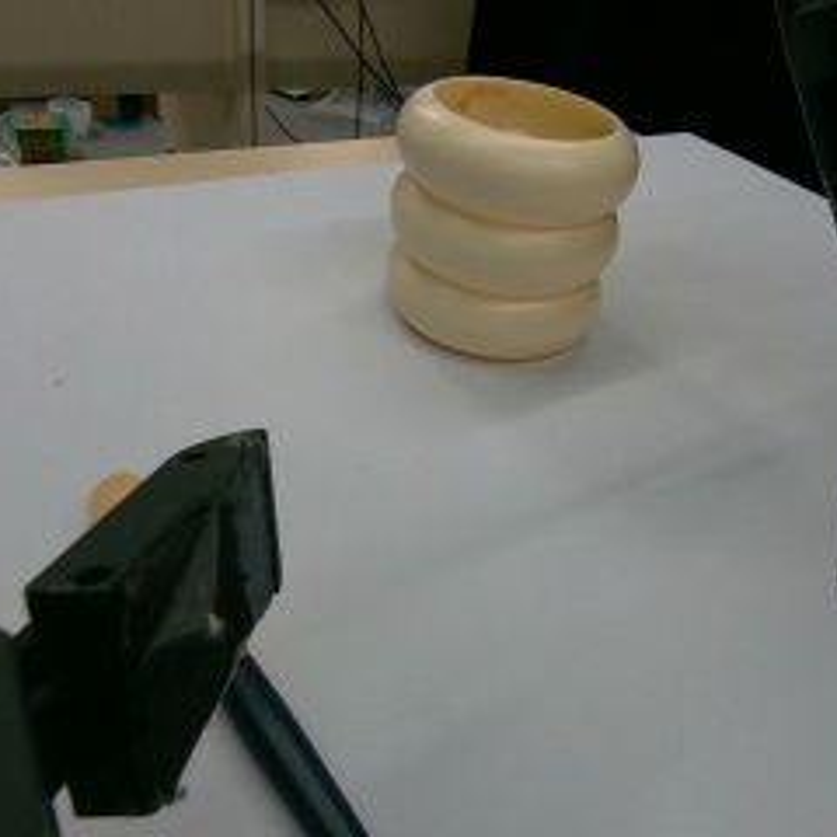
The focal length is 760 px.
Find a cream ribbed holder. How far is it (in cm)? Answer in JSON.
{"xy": [514, 183], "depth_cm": 28.4}
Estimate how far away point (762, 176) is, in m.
0.622
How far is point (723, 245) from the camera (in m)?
0.493
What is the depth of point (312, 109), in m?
2.212
